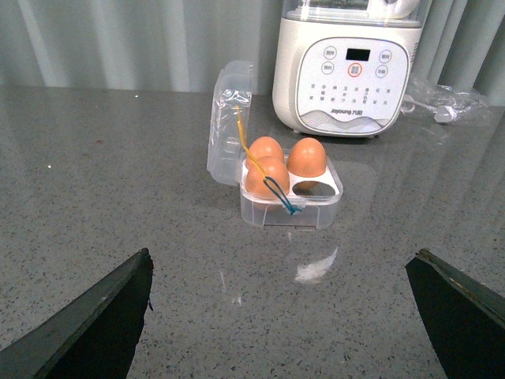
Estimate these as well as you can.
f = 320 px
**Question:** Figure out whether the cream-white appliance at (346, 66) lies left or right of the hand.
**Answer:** right

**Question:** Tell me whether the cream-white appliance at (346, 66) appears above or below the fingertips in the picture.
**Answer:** above

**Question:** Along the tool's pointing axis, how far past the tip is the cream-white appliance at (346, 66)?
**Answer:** 14.8 in

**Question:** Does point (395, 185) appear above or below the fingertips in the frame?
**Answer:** above

